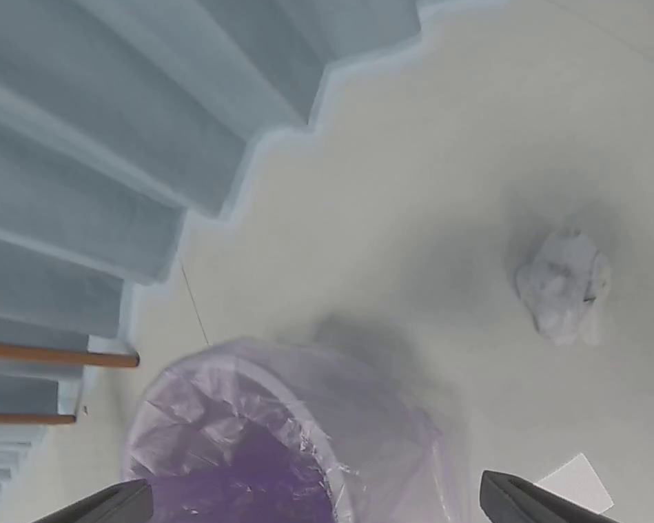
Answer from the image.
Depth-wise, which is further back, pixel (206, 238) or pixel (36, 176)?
Pixel (206, 238).
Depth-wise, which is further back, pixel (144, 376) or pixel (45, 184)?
Pixel (144, 376).
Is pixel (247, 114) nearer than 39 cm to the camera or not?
No.
